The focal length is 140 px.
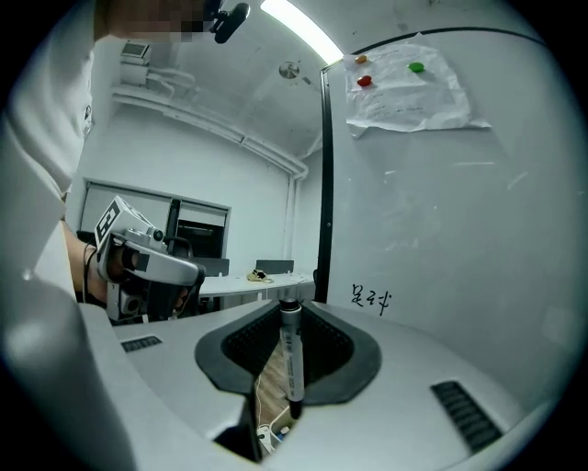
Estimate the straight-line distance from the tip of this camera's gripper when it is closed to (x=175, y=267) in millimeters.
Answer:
113

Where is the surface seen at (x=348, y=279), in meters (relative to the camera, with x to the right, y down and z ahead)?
(0.073, 0.060, 0.173)

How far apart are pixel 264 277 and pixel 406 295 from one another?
6.392 feet

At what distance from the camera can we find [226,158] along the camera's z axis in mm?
1972

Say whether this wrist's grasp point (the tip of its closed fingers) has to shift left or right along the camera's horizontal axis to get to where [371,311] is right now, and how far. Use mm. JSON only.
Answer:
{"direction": "right", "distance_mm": 103}

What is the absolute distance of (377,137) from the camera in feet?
0.521

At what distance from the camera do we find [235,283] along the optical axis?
61.92 inches

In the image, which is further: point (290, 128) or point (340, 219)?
point (290, 128)

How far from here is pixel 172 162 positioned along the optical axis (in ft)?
4.761

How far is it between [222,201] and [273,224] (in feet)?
3.201

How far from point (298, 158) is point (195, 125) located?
1923 mm

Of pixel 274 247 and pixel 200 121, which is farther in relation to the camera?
pixel 274 247

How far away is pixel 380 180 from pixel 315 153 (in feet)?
10.356

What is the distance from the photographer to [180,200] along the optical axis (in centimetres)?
163.0

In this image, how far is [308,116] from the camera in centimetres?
212.5

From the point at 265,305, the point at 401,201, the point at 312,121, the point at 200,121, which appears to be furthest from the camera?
the point at 312,121

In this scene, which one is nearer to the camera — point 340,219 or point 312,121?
point 340,219

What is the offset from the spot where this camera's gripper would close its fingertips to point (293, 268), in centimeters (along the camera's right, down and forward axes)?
(0.0, 63.4, 262.4)

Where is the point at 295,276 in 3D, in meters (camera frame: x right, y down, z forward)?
(0.026, 0.746, 2.369)

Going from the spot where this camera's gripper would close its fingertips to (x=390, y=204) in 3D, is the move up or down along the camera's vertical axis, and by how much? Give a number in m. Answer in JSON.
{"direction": "up", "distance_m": 0.088}

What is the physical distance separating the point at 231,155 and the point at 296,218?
1707mm

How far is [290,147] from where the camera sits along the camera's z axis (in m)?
2.844

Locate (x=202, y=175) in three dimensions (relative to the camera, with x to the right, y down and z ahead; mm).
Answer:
(-1352, -869, 1754)

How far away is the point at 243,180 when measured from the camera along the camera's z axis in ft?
7.208

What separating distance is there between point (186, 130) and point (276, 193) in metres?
1.888

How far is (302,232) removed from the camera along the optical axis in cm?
275.4

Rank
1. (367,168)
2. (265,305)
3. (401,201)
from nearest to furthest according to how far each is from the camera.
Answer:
(265,305) < (401,201) < (367,168)
